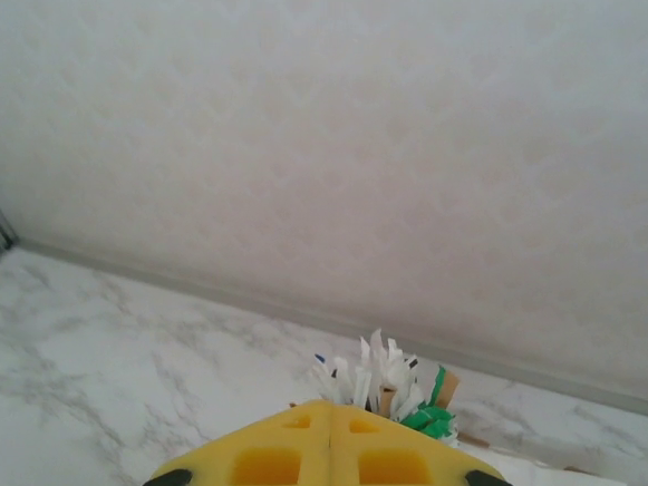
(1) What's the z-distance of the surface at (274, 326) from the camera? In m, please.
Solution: 0.662 metres
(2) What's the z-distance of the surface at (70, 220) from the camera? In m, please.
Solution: 0.724 metres
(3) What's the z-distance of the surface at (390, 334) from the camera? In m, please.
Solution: 0.654 metres
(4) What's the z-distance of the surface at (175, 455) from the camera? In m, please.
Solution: 0.523 metres
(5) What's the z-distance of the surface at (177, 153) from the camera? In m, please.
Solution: 0.539 metres
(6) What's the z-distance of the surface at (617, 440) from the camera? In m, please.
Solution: 0.535 metres
